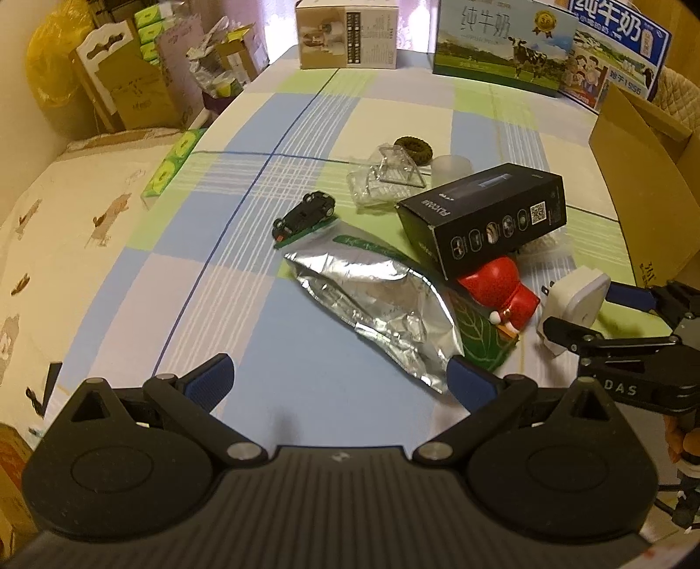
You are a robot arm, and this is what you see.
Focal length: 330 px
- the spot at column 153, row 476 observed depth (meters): 0.046
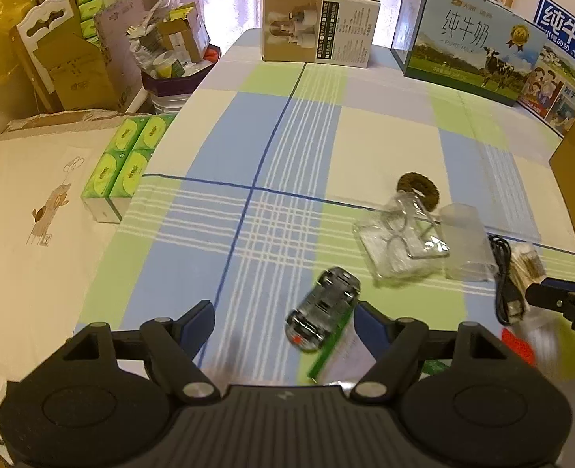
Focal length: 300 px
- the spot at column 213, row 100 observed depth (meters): 0.368
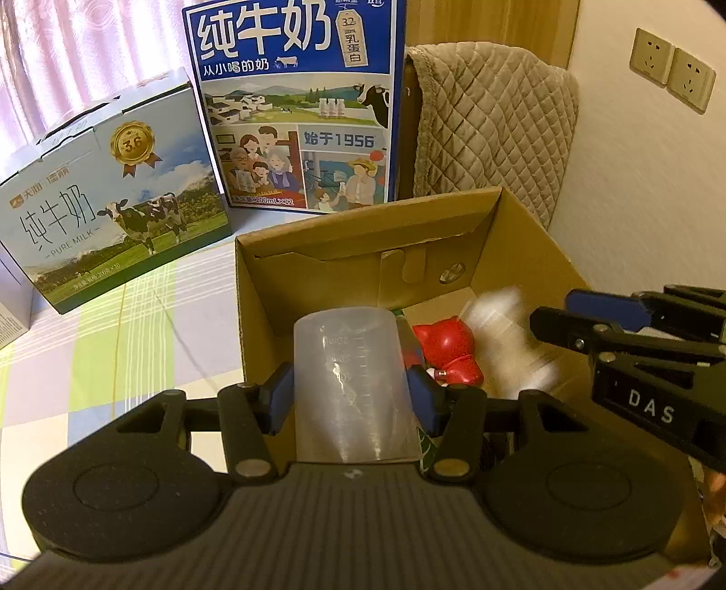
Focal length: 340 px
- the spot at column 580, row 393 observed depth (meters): 0.198
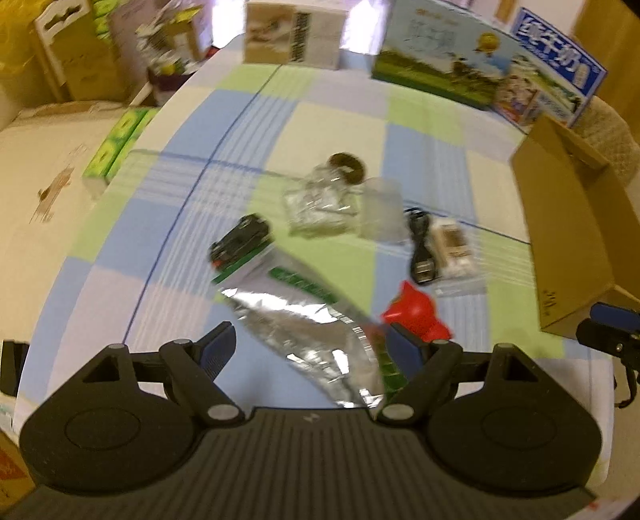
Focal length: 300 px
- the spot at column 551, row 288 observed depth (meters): 0.289
